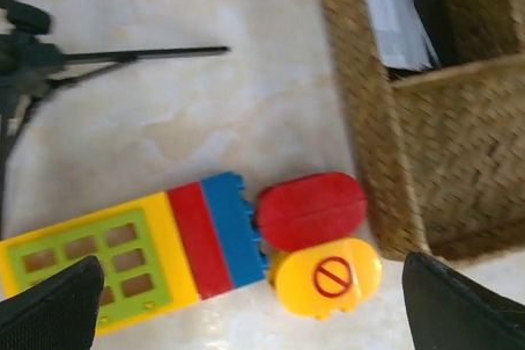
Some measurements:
How far away is the woven tray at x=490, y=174 from the hand's fingertips? 240 mm
